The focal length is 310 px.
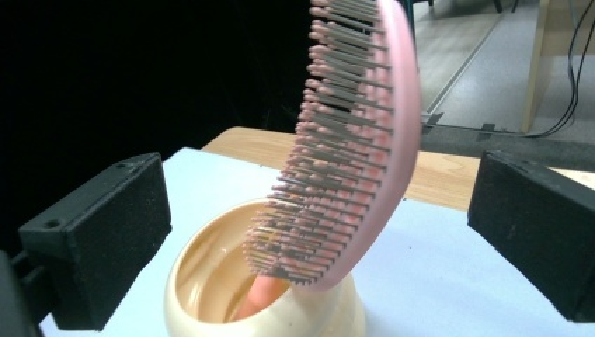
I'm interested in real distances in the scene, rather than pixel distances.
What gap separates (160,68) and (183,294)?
112.4cm

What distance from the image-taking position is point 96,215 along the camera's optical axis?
0.06 m

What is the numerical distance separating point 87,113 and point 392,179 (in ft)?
3.83

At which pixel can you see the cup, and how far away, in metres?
[279, 315], 0.132 metres

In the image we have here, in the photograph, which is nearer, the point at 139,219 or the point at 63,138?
the point at 139,219

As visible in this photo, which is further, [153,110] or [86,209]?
[153,110]

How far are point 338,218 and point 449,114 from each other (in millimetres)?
1776

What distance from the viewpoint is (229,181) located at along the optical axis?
0.41 metres

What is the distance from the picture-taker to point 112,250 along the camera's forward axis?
0.219 ft

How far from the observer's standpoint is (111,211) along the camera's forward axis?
66 mm

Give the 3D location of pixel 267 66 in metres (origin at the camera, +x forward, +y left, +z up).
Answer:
(1.258, 0.123, 0.418)

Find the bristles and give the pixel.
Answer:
(330, 148)

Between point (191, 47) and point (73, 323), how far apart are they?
4.179 feet

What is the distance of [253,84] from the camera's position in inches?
51.72

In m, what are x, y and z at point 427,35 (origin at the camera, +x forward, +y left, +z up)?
(2.683, -1.151, 1.170)

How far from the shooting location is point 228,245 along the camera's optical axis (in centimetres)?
20.0

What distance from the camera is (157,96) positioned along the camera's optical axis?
3.703 feet

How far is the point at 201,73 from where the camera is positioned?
1.23 meters

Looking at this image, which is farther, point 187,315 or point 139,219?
point 187,315
